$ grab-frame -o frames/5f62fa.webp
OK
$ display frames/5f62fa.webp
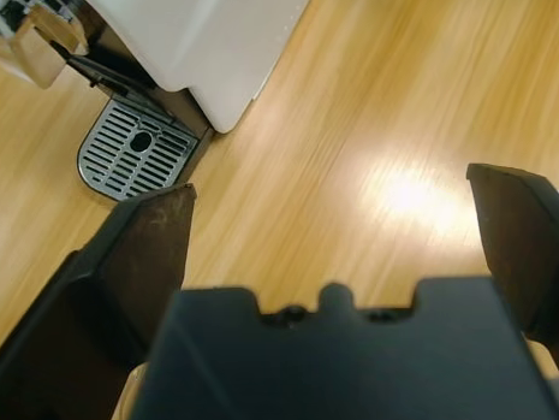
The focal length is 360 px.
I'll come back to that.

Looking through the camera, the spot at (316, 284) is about 314 mm away.
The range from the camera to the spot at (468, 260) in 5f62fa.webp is 308 mm.
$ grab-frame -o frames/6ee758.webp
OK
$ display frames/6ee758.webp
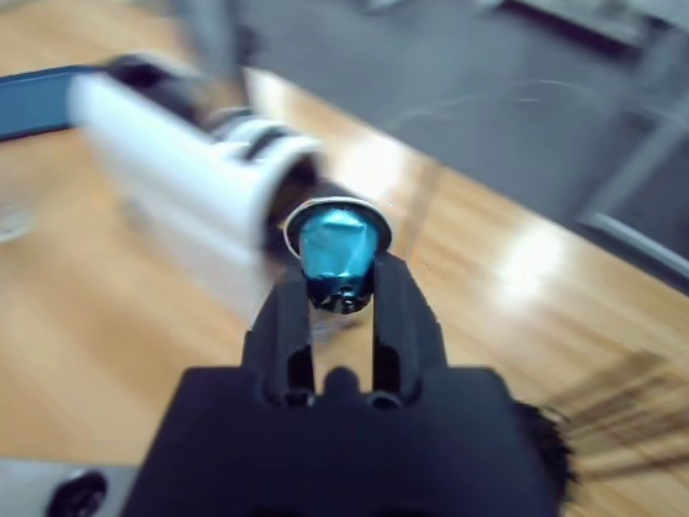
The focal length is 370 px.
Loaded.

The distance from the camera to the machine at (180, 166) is 284 mm.
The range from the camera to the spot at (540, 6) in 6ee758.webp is 2739 mm.
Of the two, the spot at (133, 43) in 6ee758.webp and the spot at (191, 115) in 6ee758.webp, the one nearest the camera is the spot at (191, 115) in 6ee758.webp.
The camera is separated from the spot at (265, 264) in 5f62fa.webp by 321 mm.
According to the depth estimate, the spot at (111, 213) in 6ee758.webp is 492 mm from the camera.
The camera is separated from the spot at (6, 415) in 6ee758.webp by 336 mm.
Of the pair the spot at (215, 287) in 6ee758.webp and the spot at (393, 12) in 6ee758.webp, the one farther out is the spot at (393, 12) in 6ee758.webp.
